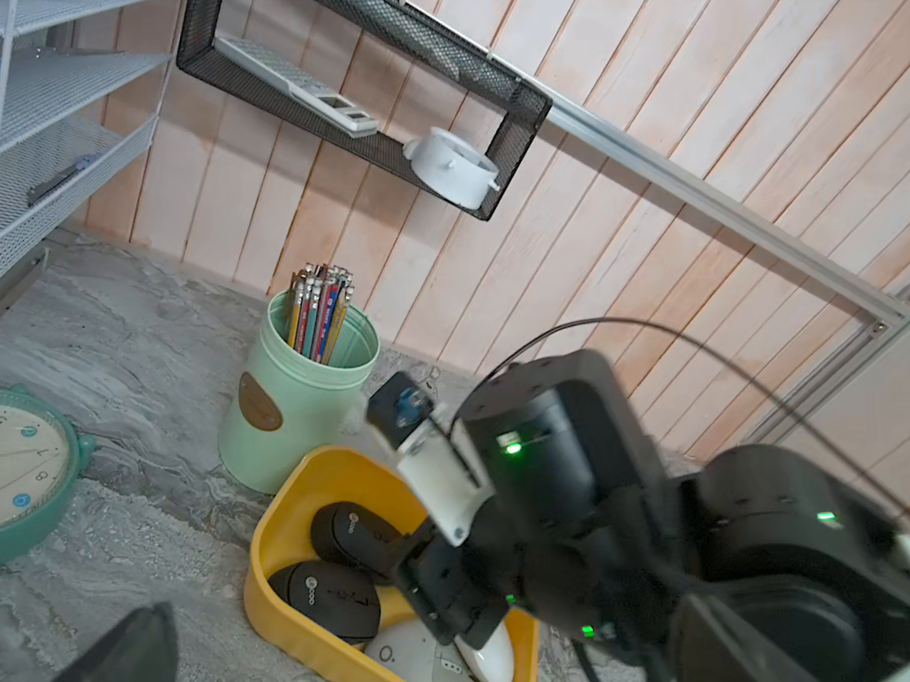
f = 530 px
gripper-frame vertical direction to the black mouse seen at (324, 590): down
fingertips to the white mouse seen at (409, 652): 0.01 m left, then 0.31 m down, then 0.19 m forward
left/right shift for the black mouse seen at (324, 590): 0.08 m left
